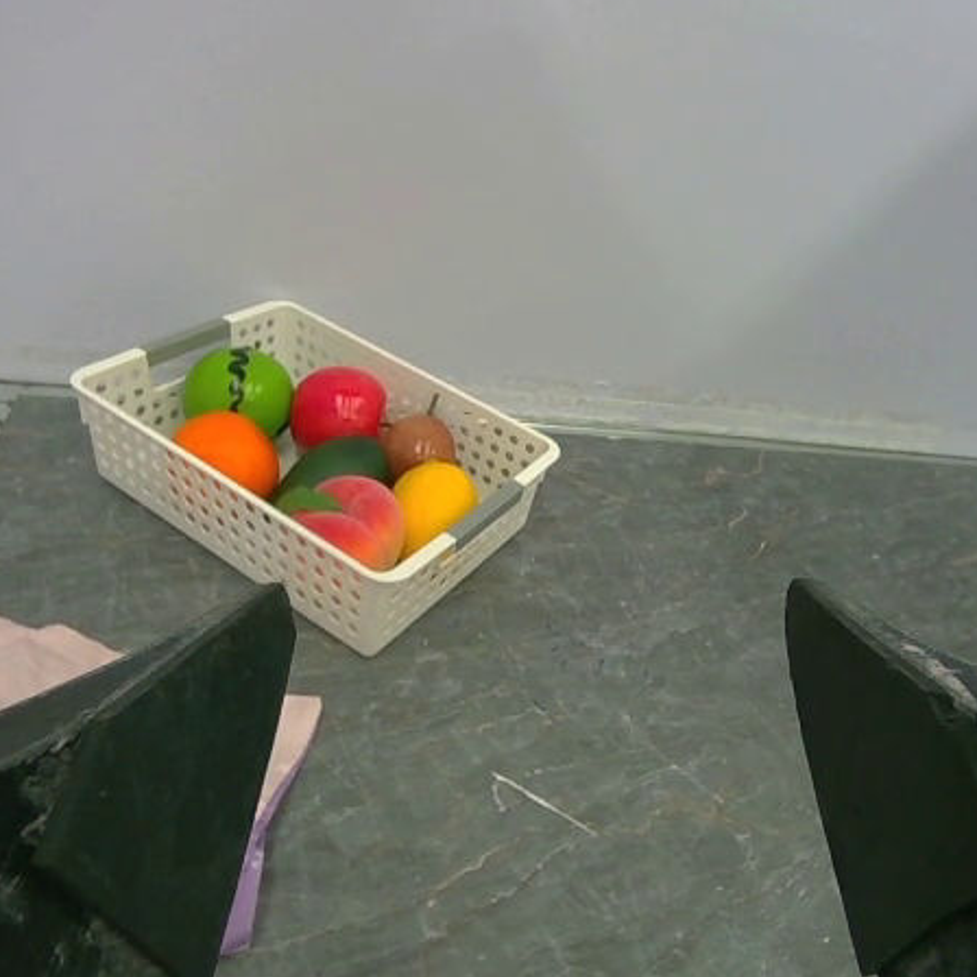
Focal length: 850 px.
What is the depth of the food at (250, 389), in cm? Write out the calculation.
Real size ≈ 7.6 cm
Edge pixels: (189, 375), (291, 400)
Size in pixels = √((291 - 189)² + (400 - 375)²) = 105 px
Distance = focal length × real size / size in pixels = 850 × 7.6 / 105 = 61.5 cm
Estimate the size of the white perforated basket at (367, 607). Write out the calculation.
Real size ≈ 29.8 cm
Edge pixels: (158, 343), (479, 562)
Size in pixels = √((479 - 158)² + (562 - 343)²) = 389 px
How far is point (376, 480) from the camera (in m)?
0.62
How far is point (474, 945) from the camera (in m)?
0.42
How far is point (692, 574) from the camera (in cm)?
69.3
